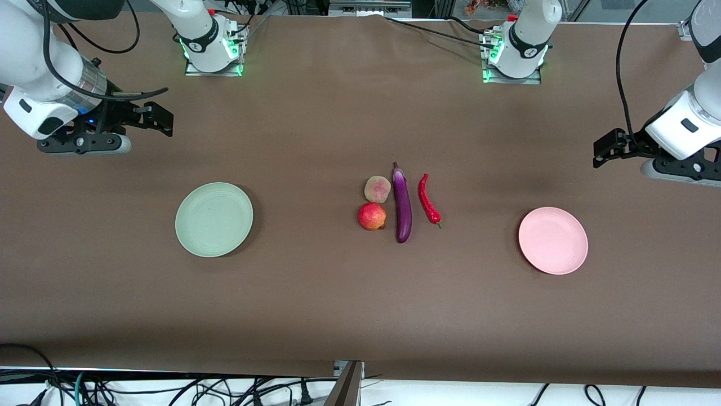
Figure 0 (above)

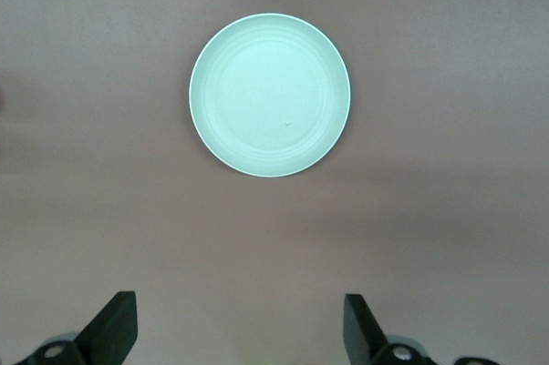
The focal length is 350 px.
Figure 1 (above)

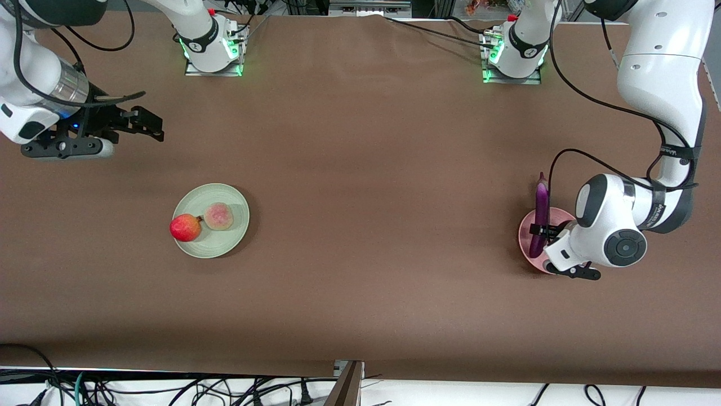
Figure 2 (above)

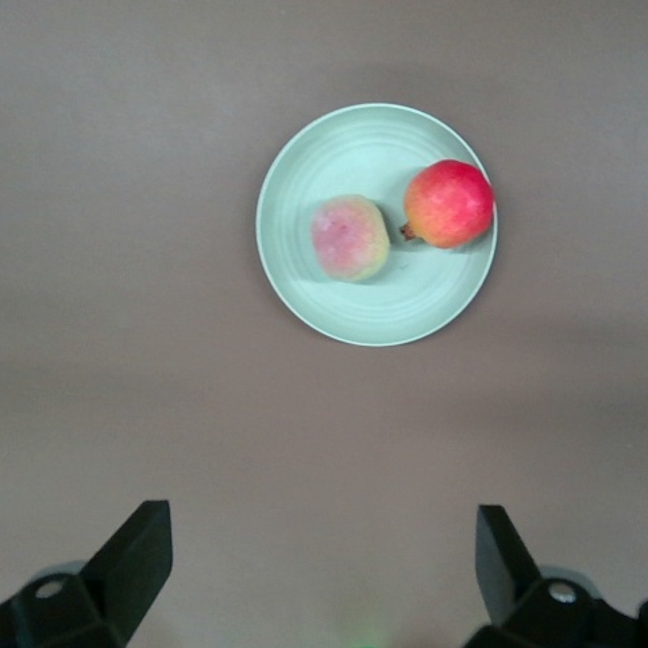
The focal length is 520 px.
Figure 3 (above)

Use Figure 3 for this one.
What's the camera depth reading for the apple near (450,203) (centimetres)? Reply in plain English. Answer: Along the camera's viewing axis, the apple near (450,203) is 44.1 centimetres out.
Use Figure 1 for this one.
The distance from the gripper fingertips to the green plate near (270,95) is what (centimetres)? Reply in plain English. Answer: The distance from the fingertips to the green plate near (270,95) is 38.5 centimetres.
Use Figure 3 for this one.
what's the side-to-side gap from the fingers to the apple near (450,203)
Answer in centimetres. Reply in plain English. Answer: Lining my fingers up with the apple near (450,203) takes a sideways move of 8.8 centimetres to the right.
